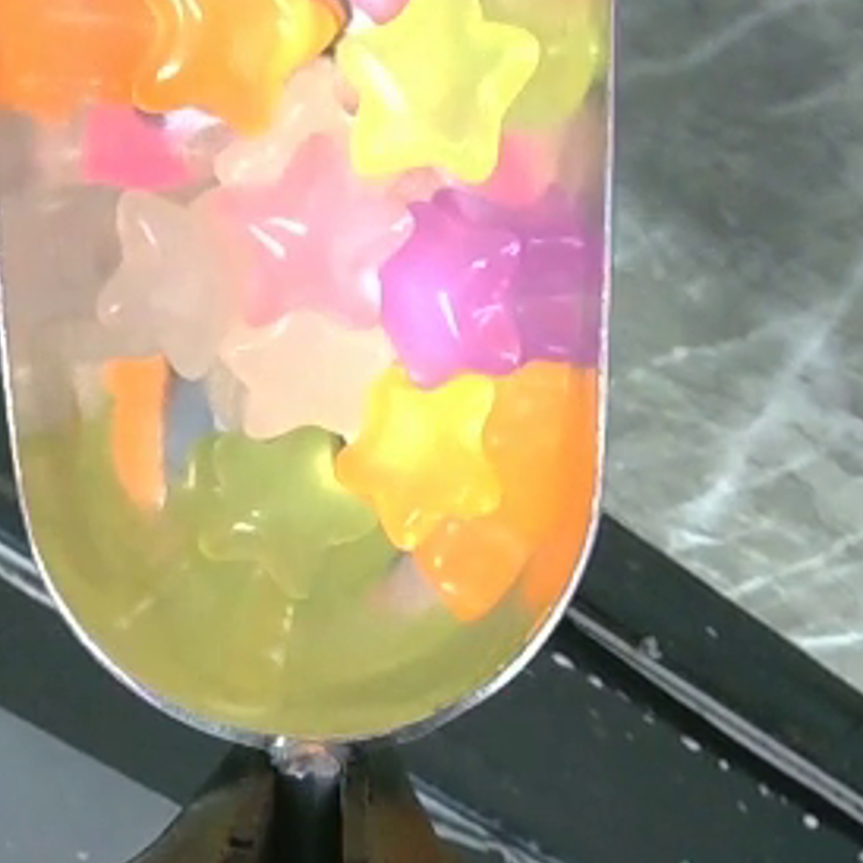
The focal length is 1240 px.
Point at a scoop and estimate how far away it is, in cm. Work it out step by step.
Location: (294, 99)
Endpoints: (1, 307), (603, 307)
Size in pixels = 603 - 1 = 602 px
True size ~ 5.8 cm
Depth = focal length * true size / size in pixels = 1240 * 5.8 / 602 = 11.9 cm
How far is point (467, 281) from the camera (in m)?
0.117
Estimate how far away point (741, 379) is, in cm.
25.1
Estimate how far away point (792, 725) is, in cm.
31.2
